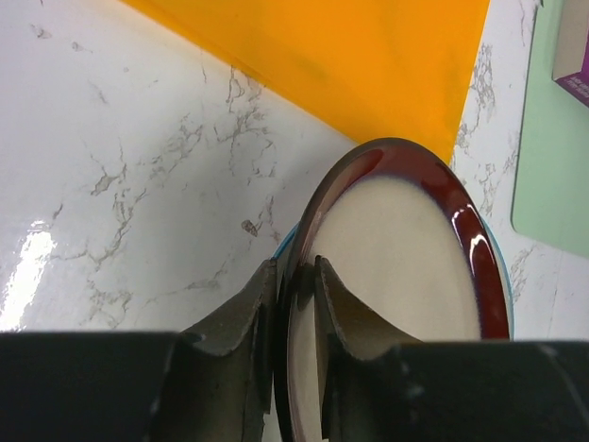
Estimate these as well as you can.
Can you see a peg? no
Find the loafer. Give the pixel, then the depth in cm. can't see any loafer
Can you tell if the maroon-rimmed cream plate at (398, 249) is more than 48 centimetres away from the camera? no
